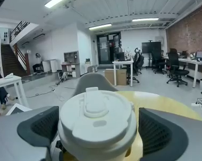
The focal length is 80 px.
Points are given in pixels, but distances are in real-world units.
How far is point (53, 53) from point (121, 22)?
4358mm

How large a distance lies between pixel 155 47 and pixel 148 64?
114.8 centimetres

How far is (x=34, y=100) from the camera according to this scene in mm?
1992

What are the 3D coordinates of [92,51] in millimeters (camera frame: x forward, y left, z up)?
(5022, 539, 1900)

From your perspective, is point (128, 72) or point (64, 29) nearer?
point (128, 72)

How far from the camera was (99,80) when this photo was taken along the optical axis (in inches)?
33.30

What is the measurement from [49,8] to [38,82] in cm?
308.3

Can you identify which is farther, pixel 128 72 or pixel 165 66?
pixel 165 66

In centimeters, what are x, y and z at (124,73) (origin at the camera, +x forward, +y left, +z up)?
(246.6, -74.2, 21.5)

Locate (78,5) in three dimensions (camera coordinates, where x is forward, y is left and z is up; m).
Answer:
(1.894, 0.731, 2.449)

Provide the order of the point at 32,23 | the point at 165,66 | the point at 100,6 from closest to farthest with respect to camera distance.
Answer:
the point at 100,6, the point at 32,23, the point at 165,66

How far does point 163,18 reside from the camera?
2.695 m

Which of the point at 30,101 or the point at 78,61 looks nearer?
the point at 30,101

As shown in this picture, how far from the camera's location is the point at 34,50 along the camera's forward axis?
14.877 feet

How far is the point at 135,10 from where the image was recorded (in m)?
2.524

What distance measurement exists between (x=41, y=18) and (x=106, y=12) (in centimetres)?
294.8

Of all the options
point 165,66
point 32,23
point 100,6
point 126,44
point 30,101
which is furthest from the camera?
point 126,44

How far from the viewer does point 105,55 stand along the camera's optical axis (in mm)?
5410

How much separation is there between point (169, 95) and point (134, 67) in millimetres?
1332

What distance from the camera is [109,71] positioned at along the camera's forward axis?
2.658m

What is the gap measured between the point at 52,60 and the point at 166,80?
18.432 ft

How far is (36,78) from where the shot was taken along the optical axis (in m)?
3.092

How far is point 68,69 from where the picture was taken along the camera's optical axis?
386.9cm
